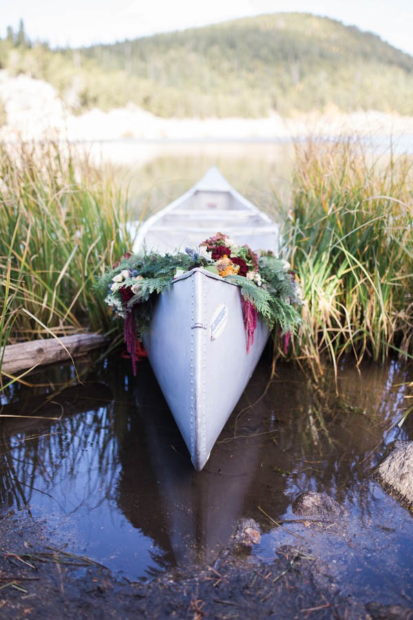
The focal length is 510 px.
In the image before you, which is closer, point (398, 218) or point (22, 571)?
point (22, 571)

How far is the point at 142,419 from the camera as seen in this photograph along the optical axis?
11.8 ft

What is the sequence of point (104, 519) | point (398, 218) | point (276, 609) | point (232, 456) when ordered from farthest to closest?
point (398, 218), point (232, 456), point (104, 519), point (276, 609)

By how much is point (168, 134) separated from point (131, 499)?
3028 inches

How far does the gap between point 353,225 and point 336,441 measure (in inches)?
70.7

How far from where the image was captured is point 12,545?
2359 mm

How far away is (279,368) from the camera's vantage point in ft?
14.3

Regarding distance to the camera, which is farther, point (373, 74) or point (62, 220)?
point (373, 74)

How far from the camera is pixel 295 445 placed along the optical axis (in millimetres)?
3246

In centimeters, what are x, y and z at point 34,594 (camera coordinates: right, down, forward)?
(-69, 114, 206)

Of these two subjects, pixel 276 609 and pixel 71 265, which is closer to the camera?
pixel 276 609

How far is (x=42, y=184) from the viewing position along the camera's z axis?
175 inches

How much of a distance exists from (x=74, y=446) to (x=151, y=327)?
90 centimetres

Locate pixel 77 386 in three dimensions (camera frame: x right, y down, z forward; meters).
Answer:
(-1.03, 0.61, 4.09)

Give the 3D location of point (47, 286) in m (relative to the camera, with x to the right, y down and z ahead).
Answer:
(-1.28, -0.19, 4.13)

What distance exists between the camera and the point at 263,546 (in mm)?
2355

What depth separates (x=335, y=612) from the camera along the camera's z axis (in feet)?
6.50

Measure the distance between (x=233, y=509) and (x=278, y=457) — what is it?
0.57m

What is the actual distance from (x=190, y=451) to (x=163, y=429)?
636 mm

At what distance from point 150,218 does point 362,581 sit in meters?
4.45

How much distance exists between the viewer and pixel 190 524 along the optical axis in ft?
8.30

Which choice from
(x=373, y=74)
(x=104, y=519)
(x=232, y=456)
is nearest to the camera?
(x=104, y=519)

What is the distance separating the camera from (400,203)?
4027 millimetres
